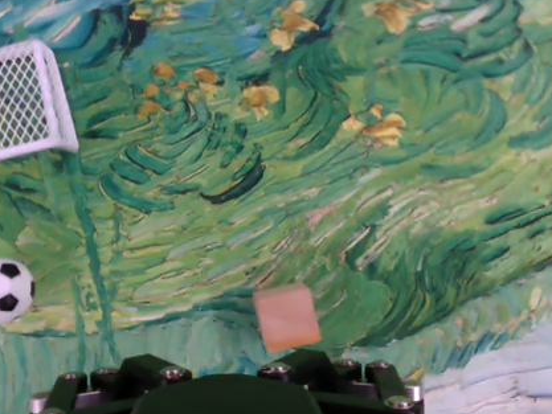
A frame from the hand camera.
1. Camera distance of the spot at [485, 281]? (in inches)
14.8
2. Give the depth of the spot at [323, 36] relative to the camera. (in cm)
36.4
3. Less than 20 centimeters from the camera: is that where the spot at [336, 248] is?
no
